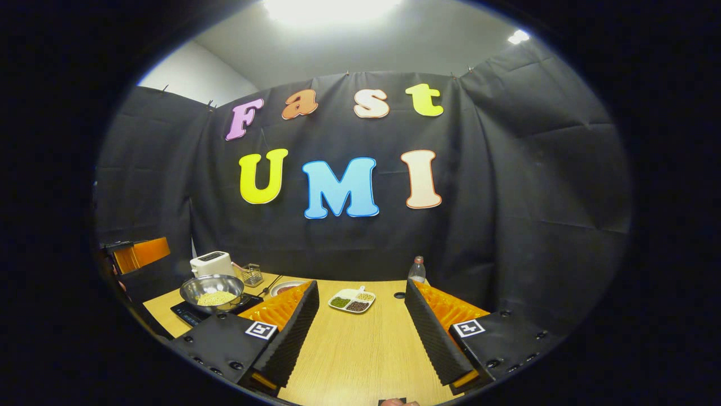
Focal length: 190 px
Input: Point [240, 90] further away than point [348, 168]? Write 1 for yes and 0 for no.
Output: 1
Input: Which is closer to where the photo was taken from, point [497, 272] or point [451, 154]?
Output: Comparing point [497, 272] with point [451, 154], the nearer to the camera is point [497, 272].
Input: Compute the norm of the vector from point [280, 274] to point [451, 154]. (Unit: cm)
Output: Point [280, 274] and point [451, 154] are 111.9 cm apart.
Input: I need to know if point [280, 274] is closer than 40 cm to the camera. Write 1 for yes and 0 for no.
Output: 0
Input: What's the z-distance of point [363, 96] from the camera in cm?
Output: In camera coordinates, point [363, 96] has a depth of 79.9 cm.
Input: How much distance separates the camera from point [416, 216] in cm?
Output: The camera is separated from point [416, 216] by 77.9 cm.
